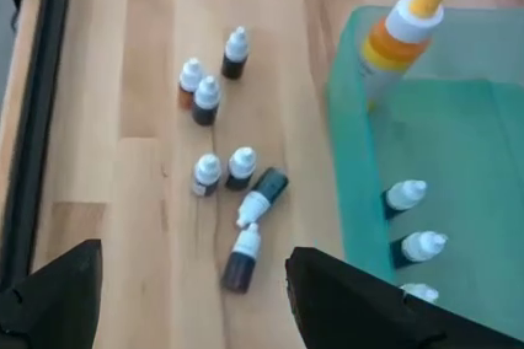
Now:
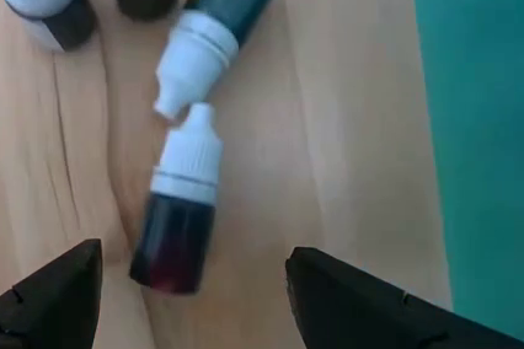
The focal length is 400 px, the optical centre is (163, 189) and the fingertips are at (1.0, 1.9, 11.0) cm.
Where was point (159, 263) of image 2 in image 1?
[233, 276]
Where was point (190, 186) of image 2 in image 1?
[247, 250]
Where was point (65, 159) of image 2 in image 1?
[196, 237]
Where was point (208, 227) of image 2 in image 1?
[252, 268]
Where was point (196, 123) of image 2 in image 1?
[252, 229]
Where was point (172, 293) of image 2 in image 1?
[235, 292]
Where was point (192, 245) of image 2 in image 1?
[245, 273]
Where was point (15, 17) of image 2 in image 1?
[190, 182]
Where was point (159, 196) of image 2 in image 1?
[235, 253]
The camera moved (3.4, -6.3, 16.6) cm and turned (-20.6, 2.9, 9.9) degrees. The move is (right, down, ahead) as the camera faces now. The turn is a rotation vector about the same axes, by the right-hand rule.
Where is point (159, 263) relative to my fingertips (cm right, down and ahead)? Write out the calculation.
In image 1: (233, 276)
Lens distortion: small
With the camera's turn undone = (233, 276) rotated by (20.6, -2.9, -9.9) degrees = (213, 120)
Parallax in y = 120 - 263 = -143 px
Pixels from centre = 120 - 189 = -69 px
Depth = (focal length × move down - pixels from centre × move ahead) / parallax = (400 × (-6.3) - (-69) × 16.6) / (-143) = (-2520 - (-1145.4)) / (-143) = -1374.6 / (-143) = 9.6 cm
Right of the camera = (x - centre x) × depth / focal length = (159 - 163) × 9.6 / 400 = -0.1 cm
Down from the camera = (y - centre y) × depth / focal length = (263 - 189) × 9.6 / 400 = 1.8 cm
Offset = (right, down, depth) - fingertips = (-0.1, 1.8, 9.6) - (1.0, 1.9, 11.0) = (-1.1, -0.1, -1.4) cm
Between the fingers? yes
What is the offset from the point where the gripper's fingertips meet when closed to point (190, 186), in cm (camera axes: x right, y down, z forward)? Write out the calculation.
In image 1: (247, 250)
Lens distortion: small
With the camera's turn undone = (247, 250) rotated by (20.6, -2.9, -9.9) degrees = (224, 91)
Parallax in y = 91 - 186 = -95 px
Pixels from centre = 91 - 189 = -98 px
Depth = (focal length × move down - pixels from centre × move ahead) / parallax = (400 × (-6.3) - (-98) × 16.6) / (-95) = (-2520 - (-1626.8)) / (-95) = -893.2 / (-95) = 9.4 cm
Right of the camera = (x - centre x) × depth / focal length = (190 - 163) × 9.4 / 400 = 0.6 cm
Down from the camera = (y - centre y) × depth / focal length = (186 - 189) × 9.4 / 400 = -0.1 cm
Offset = (right, down, depth) - fingertips = (0.6, -0.1, 9.4) - (1.0, 1.9, 11.0) = (-0.4, -2.0, -1.6) cm
Between the fingers? no
